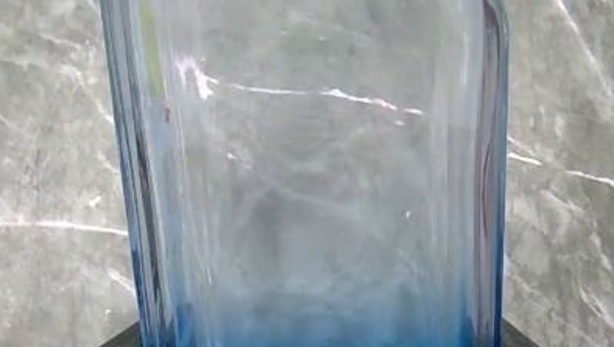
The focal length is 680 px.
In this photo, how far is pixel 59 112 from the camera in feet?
0.963

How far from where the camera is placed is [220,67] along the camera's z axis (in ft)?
0.347

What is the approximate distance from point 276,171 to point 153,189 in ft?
0.062

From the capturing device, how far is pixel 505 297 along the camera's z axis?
0.284 m

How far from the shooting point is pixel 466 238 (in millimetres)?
107

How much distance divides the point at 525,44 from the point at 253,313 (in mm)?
279

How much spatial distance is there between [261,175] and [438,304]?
0.035m

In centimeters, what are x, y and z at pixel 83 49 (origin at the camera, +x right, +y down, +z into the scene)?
(-9.6, -5.3, 30.7)

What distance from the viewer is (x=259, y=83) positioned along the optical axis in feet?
0.347

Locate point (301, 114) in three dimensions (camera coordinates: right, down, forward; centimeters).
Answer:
(-0.1, -0.9, 10.6)

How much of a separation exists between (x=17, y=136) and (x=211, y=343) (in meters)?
0.212

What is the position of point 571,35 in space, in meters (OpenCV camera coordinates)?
(0.137, -0.071, 0.348)

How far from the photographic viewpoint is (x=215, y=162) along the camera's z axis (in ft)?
0.347

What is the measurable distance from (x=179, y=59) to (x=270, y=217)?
2.7cm

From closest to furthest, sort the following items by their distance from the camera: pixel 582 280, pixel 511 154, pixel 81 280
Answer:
pixel 81 280, pixel 582 280, pixel 511 154

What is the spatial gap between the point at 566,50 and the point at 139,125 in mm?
291

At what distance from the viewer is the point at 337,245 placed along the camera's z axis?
105 mm

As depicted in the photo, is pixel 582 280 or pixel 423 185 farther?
pixel 582 280

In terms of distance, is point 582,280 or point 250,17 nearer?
point 250,17

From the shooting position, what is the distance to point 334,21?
10.7 centimetres

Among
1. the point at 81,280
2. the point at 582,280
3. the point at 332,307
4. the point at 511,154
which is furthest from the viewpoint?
the point at 511,154

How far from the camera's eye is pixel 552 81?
335 millimetres

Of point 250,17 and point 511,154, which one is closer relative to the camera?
point 250,17
